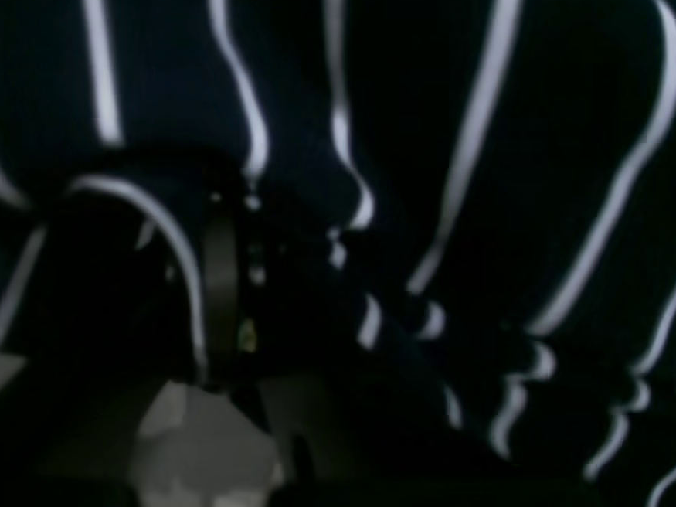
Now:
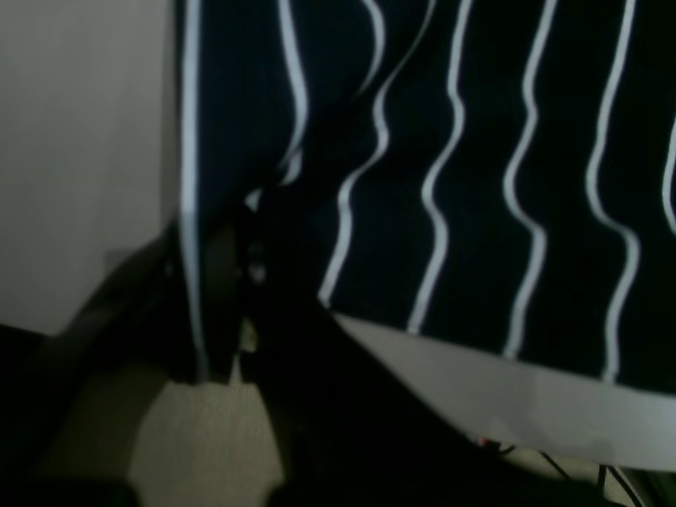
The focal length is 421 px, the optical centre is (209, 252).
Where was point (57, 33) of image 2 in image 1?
out of view
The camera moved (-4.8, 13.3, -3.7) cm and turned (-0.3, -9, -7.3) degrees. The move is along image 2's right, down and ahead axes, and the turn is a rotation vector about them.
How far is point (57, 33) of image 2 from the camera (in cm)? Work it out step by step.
In image 1: out of view, so can't triangulate
Depth ≈ 18.6 cm
